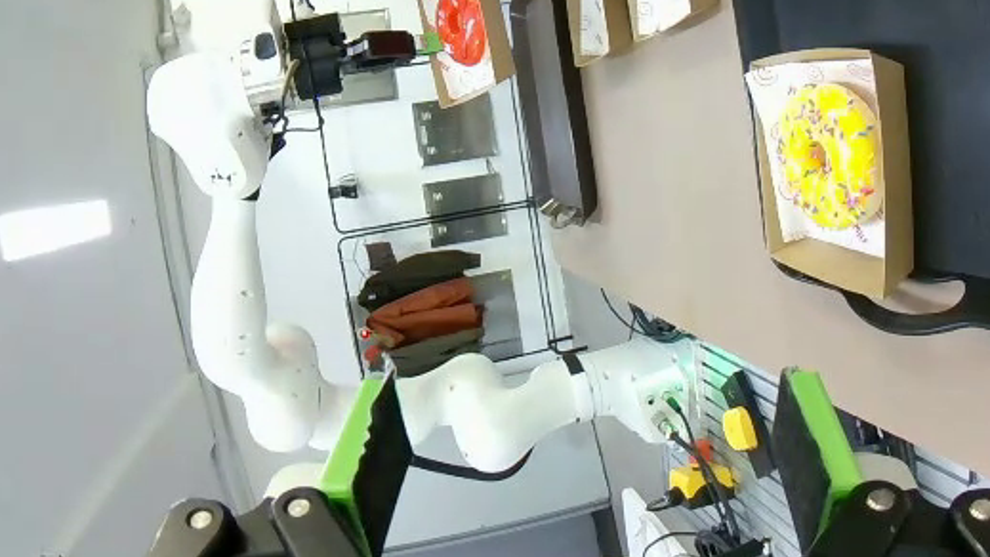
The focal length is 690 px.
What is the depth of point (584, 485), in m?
4.545
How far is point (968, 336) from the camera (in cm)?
35.4
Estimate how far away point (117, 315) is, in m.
2.812
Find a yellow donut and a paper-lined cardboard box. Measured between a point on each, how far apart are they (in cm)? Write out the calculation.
Yellow donut: at (828, 147), depth ≈ 40.4 cm
Paper-lined cardboard box: at (607, 20), depth ≈ 75.5 cm
Offset across the image ≈ 20.5 cm
Depth offset = 75.5 − 40.4 = 35.1 cm
Total distance = √(offset across the image² + depth offset²) = √(20.5² + 35.1²) = 40.6 cm
